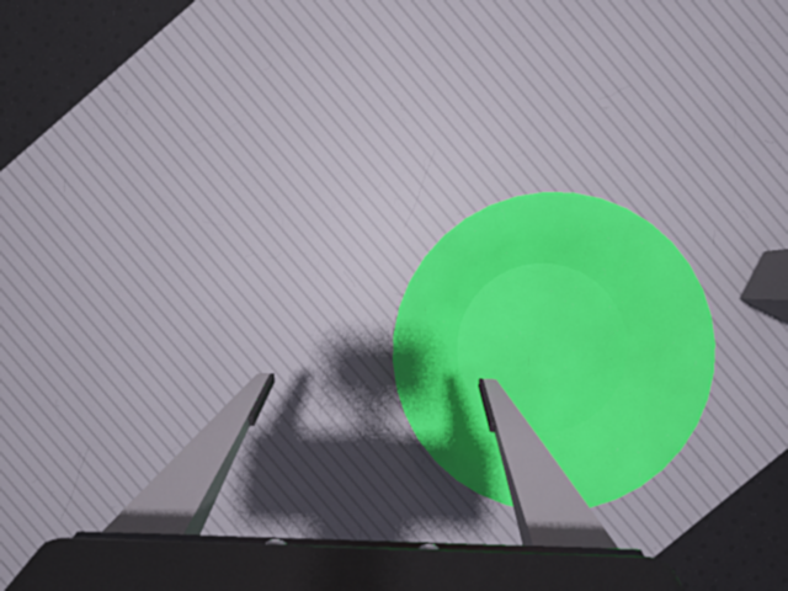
> Is point x=765, y=298 less than 40 centimeters from the gripper's fingertips?
Yes.
> How much more forward travel do the fingers need to be level with the plate seen at x=555, y=342? In centimetres, please. A rough figure will do. Number only.
10
> vertical offset, wrist-cam image, gripper line to point x=563, y=216
In centimetres, please. A rough figure will do.
up by 4
> How far off is point x=62, y=257 from the hand's fingertips? In centimetres, please. A rough figure will do. Number only.
26
> left/right distance from the fingertips to the plate seen at x=555, y=342
In centimetres, please. A rough figure will do.
right by 11
> Which side of the fingers is point x=563, y=216 on, and how far over? In centimetres, please. A rough figure will do.
right by 11
